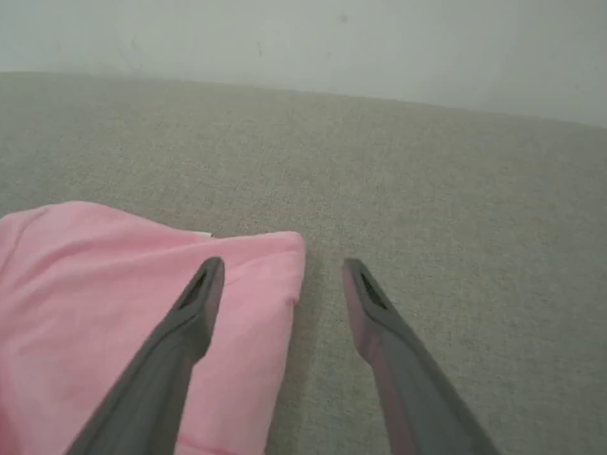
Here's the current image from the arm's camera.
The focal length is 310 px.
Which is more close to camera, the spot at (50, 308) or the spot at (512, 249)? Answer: the spot at (50, 308)
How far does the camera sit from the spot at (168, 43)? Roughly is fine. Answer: Somewhere near 502 millimeters.
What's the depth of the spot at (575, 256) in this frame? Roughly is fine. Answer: Roughly 231 millimeters.
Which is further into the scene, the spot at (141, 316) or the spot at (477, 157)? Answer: The spot at (477, 157) is the more distant one.
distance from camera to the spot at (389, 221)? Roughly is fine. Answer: 240 millimeters or so.
